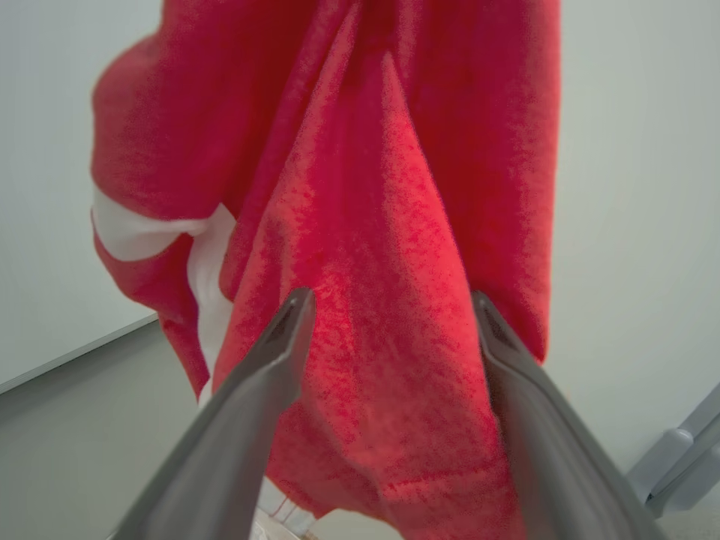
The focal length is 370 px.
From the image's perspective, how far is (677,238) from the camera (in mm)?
502

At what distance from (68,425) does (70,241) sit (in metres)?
0.327

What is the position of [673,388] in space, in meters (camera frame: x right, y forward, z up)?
(0.519, 0.554, -0.194)

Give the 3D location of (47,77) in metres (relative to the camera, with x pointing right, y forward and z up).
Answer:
(-0.408, 0.491, 0.252)

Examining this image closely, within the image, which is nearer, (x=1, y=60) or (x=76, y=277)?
(x=1, y=60)

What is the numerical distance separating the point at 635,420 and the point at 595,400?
7.3 centimetres

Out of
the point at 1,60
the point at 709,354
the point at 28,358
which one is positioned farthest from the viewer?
the point at 28,358

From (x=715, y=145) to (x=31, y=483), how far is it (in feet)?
3.589

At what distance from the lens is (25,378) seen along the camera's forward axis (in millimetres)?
599

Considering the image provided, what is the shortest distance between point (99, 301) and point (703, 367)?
3.379 ft

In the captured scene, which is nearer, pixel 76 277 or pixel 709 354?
pixel 709 354

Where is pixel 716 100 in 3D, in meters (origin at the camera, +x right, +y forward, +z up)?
(0.453, 0.439, 0.217)

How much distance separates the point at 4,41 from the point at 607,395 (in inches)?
39.92

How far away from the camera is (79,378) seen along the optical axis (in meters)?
0.720

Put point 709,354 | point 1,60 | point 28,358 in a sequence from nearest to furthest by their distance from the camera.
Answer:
point 1,60 → point 709,354 → point 28,358

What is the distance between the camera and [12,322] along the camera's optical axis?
21.84 inches

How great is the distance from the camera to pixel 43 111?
1.635 ft

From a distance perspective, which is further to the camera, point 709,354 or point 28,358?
point 28,358

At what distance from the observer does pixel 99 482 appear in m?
0.556

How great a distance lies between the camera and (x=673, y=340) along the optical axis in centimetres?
53.8

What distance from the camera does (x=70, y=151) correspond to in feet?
1.781

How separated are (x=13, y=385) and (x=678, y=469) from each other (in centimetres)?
114.9

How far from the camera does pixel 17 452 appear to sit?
56.8cm
